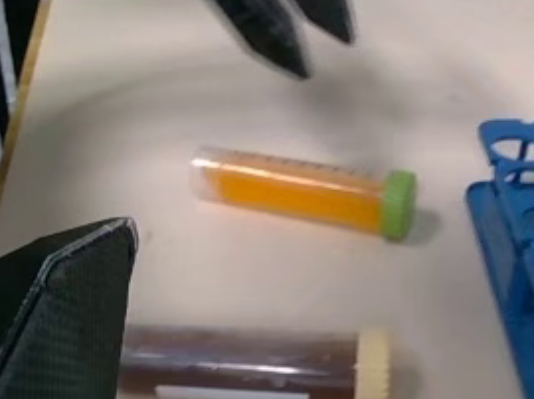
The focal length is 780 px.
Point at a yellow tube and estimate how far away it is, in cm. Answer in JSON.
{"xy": [358, 200], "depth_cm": 38.0}
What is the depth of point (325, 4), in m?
0.41
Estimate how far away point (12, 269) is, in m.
0.08
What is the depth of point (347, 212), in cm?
38.6
